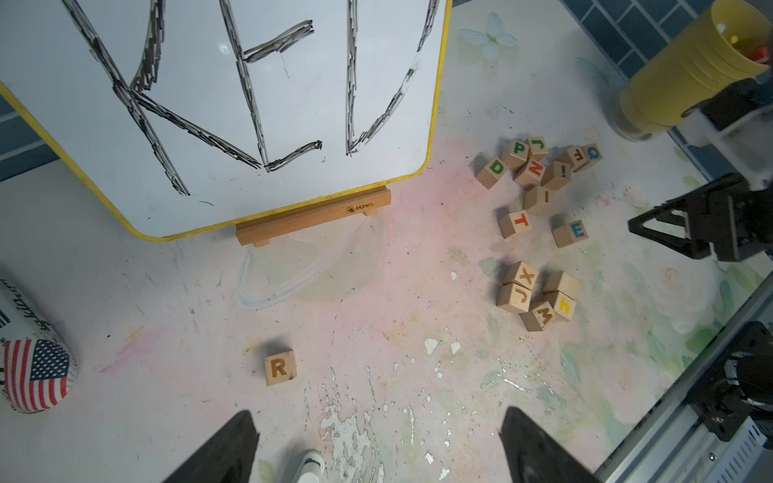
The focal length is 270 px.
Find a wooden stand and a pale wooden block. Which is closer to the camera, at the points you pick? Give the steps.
Wooden stand: at (256, 232), depth ≈ 31.3 cm
Pale wooden block: at (521, 274), depth ≈ 37.6 cm
Comparison: 31.3 < 37.6
Closer: wooden stand
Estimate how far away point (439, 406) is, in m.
0.348
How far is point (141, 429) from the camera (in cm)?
30.0
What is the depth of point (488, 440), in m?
0.347
